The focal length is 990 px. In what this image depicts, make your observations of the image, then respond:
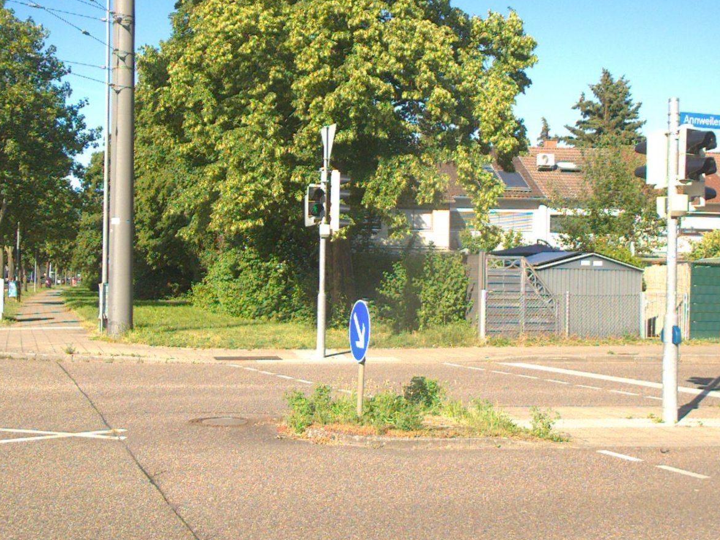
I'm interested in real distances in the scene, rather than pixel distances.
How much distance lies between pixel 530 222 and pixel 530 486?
4145 cm

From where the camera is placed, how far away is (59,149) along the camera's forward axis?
37.6 m

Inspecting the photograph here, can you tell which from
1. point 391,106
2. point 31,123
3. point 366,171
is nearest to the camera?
point 366,171

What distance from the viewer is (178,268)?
6096cm

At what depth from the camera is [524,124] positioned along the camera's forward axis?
24836 mm

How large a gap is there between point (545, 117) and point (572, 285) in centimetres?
4489

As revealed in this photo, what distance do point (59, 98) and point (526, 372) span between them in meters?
25.1

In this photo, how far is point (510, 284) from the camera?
865 inches

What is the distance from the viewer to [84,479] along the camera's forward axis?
24.3ft

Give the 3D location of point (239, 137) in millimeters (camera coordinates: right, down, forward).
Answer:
(-2579, -2692, 21041)

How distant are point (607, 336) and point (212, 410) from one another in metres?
13.3

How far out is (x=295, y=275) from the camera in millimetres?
31063

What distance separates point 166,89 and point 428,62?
6.28 metres

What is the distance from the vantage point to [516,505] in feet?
22.7

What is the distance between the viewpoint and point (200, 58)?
2033 cm

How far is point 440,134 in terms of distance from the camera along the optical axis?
21822mm

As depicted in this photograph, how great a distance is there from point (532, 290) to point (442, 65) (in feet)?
16.9

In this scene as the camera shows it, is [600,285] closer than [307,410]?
No

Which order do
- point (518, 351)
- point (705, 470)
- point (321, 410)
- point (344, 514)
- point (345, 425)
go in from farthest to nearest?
point (518, 351), point (321, 410), point (345, 425), point (705, 470), point (344, 514)

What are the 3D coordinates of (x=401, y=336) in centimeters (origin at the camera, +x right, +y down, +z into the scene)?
(88, 138, 2141)

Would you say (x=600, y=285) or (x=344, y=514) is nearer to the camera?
(x=344, y=514)

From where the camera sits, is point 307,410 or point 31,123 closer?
point 307,410

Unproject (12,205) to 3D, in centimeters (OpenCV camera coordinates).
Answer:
(-1397, -249, 3900)
